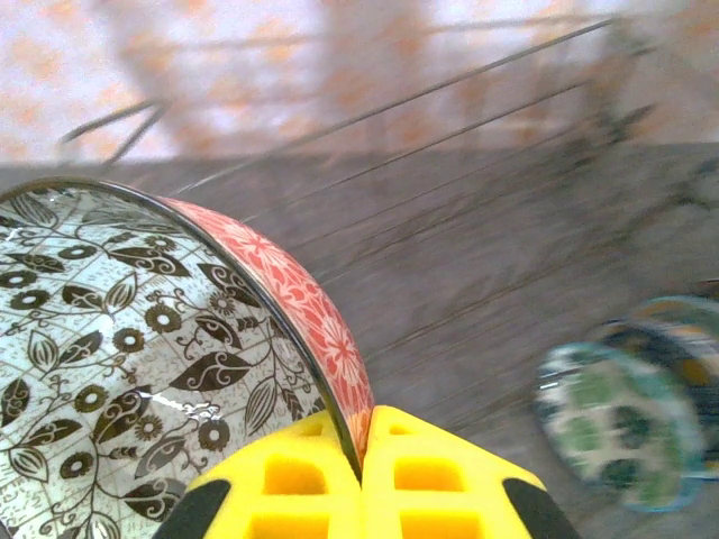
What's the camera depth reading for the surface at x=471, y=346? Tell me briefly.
It's 44.0 centimeters away.
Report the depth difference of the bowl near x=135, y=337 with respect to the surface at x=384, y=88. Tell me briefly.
Roughly -37.5 centimeters.
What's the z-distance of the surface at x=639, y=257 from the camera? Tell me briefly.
It's about 47.1 centimeters away.
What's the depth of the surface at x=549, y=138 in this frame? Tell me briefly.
Roughly 55.8 centimeters.
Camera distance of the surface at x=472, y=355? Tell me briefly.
The depth is 43.5 centimeters.
